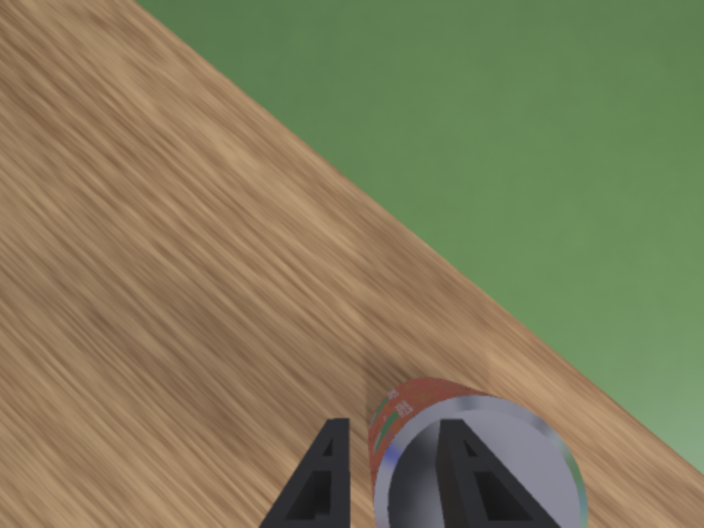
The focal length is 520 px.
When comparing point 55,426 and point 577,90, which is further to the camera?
point 577,90

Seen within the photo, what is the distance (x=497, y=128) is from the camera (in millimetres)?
1078

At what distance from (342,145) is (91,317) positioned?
84.1 cm

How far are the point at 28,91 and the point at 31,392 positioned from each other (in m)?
0.180

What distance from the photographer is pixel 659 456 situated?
276 millimetres

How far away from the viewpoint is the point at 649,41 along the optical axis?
3.621ft

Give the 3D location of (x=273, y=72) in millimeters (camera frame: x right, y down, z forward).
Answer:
(-167, -408, 1105)

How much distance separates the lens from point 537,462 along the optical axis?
0.161 m

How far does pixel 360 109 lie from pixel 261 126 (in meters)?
0.819

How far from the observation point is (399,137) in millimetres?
1078

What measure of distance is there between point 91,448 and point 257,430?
0.091m

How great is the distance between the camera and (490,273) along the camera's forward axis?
1.029m

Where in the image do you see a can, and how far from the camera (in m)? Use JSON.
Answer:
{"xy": [495, 423], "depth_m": 0.163}

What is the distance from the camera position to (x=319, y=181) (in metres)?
0.303

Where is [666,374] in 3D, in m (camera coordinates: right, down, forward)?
(0.592, 0.208, 0.994)

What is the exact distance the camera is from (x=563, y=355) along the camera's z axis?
1002 millimetres
